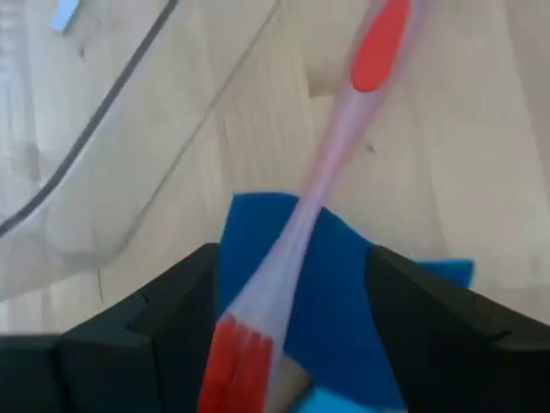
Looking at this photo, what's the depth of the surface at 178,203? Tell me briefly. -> Measured from the camera, the surface at 178,203 is 178 mm away.
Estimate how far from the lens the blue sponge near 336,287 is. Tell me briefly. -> The camera sees the blue sponge near 336,287 at a depth of 160 mm.
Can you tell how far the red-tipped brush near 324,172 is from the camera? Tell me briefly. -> The red-tipped brush near 324,172 appears at a camera distance of 174 mm.
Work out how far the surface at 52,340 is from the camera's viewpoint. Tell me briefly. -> Seen from the camera, the surface at 52,340 lies at a depth of 37 mm.
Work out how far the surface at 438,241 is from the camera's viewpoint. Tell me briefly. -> Measured from the camera, the surface at 438,241 is 167 mm away.
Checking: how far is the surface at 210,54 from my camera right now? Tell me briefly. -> The estimated depth of the surface at 210,54 from the camera is 186 mm.
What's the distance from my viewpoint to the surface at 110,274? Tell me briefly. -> From the lens, the surface at 110,274 is about 177 mm away.
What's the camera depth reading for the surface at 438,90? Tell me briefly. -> Looking through the camera, the surface at 438,90 is about 175 mm away.
